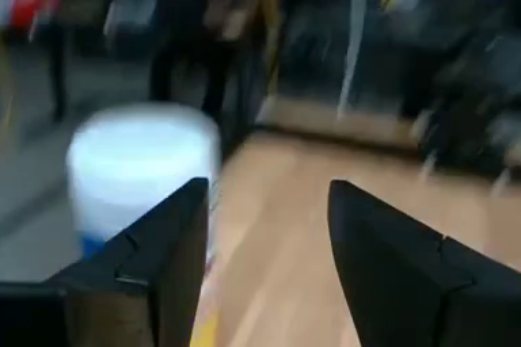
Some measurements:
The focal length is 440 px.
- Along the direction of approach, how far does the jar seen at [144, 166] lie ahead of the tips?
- About 152 millimeters
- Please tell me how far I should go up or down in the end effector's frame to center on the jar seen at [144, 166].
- 65 millimeters down
